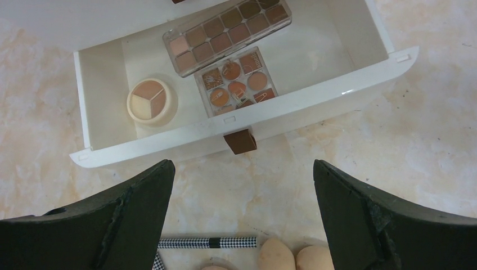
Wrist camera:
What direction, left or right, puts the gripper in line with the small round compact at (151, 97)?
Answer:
Left.
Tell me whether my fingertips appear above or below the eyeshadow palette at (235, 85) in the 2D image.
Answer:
Below.
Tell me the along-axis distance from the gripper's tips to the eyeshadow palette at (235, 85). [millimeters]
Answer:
About 111mm.
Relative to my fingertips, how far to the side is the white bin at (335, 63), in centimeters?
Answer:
Right: 9cm.
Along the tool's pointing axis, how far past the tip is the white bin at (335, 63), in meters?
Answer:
About 0.13m.
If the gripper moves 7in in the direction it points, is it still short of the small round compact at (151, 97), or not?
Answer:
No.
